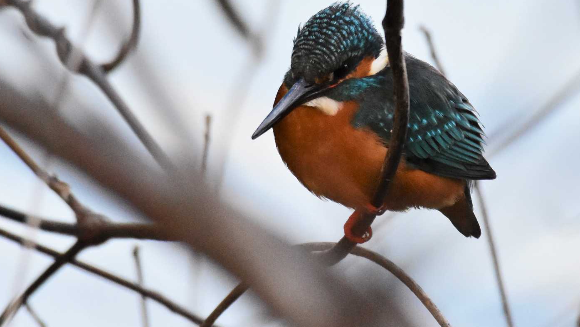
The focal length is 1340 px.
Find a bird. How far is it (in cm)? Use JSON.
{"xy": [361, 126], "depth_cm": 50.2}
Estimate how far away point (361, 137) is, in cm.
50.1
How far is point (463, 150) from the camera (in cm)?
52.7
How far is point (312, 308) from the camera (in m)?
0.258
